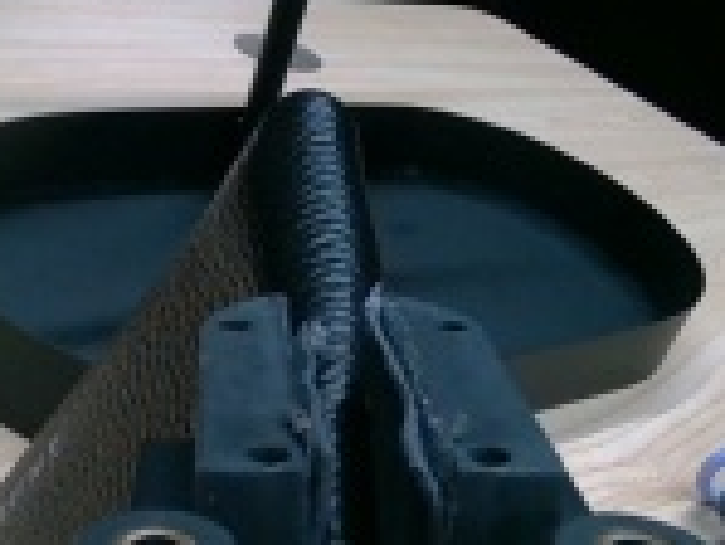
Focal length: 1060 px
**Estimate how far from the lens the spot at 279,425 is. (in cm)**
8.4 cm.

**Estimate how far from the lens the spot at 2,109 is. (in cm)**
41.4 cm.

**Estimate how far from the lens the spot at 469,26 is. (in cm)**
74.4 cm.

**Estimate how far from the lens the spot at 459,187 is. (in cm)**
47.9 cm.

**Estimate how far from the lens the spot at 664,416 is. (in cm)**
37.3 cm.

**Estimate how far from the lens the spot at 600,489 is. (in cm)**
32.4 cm.

